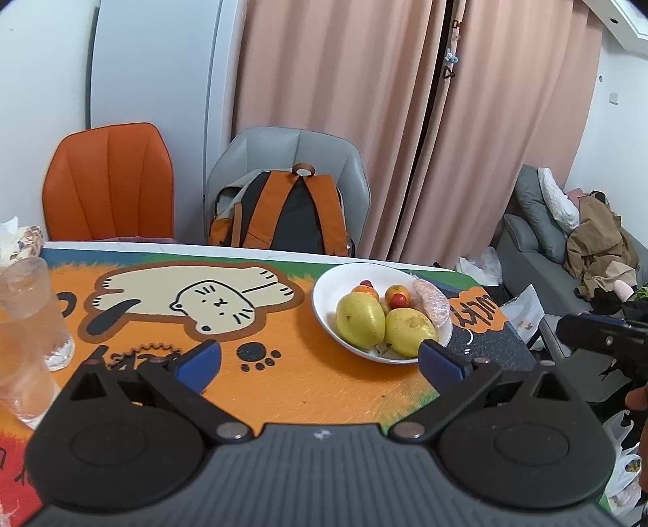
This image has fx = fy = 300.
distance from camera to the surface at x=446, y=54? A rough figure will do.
118 cm or so.
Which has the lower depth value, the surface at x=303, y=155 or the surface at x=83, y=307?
I'd say the surface at x=83, y=307.
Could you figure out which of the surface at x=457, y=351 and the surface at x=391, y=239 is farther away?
That's the surface at x=391, y=239.
